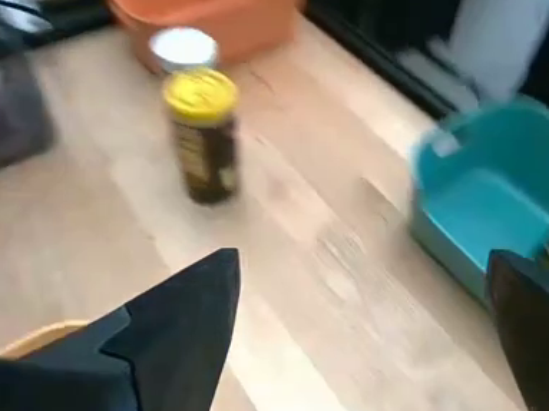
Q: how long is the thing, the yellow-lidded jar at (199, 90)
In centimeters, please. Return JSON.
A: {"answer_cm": 11.0}
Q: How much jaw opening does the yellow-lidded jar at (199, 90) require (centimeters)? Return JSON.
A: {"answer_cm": 4.6}
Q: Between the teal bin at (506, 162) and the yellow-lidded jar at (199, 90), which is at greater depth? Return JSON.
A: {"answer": "teal bin"}
